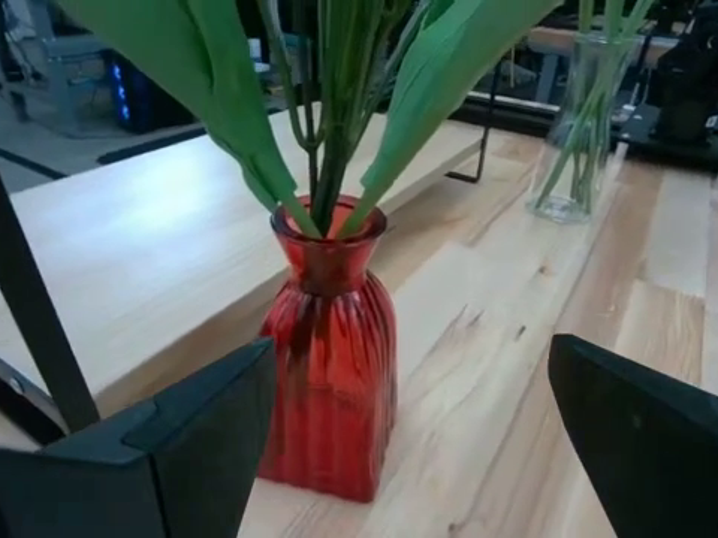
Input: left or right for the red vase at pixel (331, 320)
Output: left
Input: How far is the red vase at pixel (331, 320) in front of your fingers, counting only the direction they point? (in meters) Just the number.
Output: 0.049
